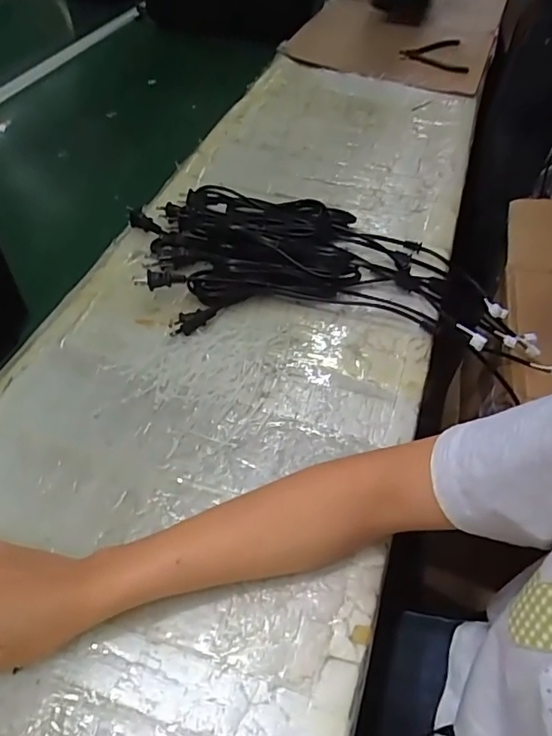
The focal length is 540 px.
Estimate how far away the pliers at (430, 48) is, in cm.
111.5
